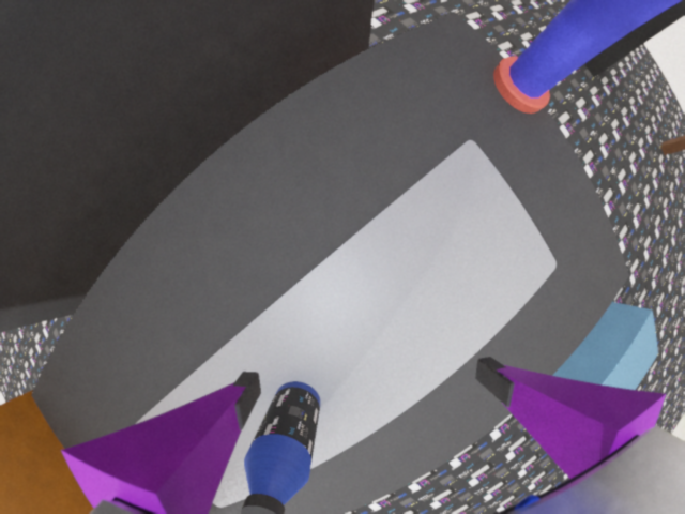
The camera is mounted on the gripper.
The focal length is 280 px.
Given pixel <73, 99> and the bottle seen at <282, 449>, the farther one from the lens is pixel <73, 99>.
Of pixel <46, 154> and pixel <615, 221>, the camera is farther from pixel <615, 221>.
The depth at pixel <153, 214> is 311 millimetres.
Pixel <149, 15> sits 203 millimetres from the camera.
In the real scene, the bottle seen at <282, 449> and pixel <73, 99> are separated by 495 millimetres, point to point.
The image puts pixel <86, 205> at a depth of 397 millimetres.
